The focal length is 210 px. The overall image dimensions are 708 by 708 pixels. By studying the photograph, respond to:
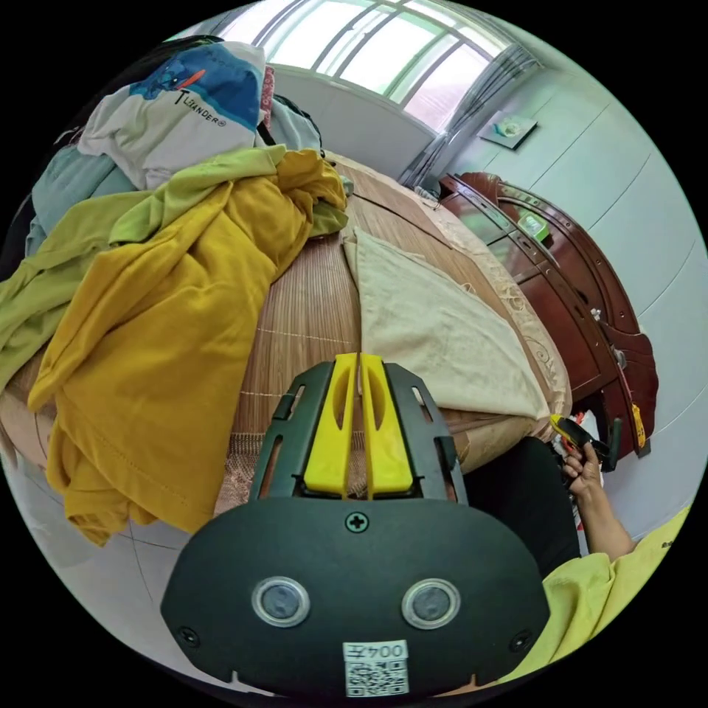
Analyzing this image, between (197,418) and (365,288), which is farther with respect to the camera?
(365,288)

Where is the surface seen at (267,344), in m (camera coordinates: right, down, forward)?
(-0.105, -0.017, 0.229)

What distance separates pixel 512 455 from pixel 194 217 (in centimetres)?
79.5

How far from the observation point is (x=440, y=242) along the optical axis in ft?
3.019

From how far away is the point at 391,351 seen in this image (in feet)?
0.968

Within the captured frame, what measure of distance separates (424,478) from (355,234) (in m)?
0.517

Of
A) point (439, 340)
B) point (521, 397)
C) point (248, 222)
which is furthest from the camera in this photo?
point (521, 397)

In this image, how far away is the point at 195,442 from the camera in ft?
0.374

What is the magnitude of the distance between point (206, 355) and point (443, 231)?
4.731 ft

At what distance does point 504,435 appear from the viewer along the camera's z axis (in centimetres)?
38.2

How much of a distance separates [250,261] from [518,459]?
0.726 metres

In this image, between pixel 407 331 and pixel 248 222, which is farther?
pixel 407 331

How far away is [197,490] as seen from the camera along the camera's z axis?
0.108 m

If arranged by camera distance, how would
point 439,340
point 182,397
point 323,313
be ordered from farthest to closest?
point 439,340 > point 323,313 > point 182,397

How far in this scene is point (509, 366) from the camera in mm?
525

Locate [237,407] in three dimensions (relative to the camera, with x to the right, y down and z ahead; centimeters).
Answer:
(-11.4, 4.6, 17.5)

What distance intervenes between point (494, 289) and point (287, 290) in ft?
3.889

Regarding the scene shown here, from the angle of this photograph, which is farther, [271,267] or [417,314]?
[417,314]

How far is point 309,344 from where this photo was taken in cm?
25.8

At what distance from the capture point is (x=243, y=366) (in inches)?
6.51

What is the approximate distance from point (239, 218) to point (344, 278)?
8.42 inches

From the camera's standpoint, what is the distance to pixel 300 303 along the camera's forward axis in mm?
288

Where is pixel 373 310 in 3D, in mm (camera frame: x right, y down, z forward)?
(25, -76, 317)
